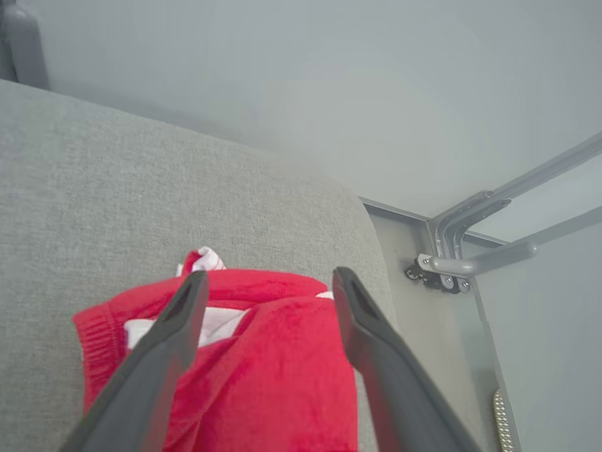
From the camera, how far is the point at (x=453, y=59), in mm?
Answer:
483
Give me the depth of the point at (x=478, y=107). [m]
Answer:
0.572
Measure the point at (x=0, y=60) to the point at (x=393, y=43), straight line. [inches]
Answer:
22.7
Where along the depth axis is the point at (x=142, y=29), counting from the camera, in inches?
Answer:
15.5
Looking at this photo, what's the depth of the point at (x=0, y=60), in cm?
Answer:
39.8
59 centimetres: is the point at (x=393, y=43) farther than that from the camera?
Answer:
no
